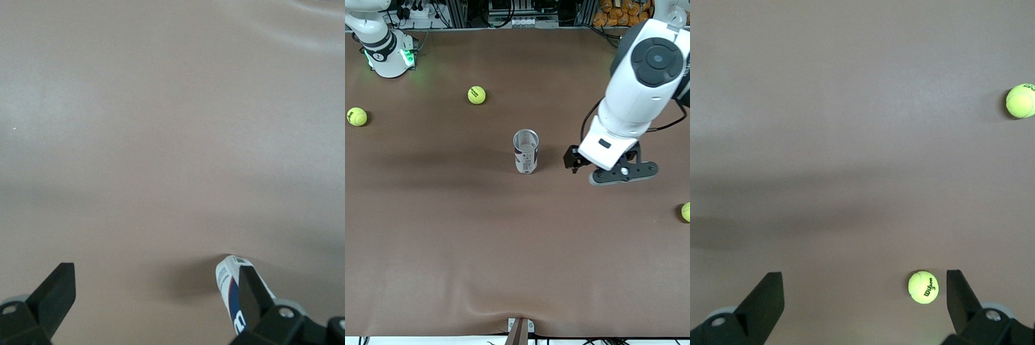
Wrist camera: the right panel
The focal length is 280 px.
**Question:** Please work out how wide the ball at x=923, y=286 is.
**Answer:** 6.7 centimeters, roughly.

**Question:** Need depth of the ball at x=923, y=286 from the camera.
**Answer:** It's roughly 59.9 centimeters from the lens.

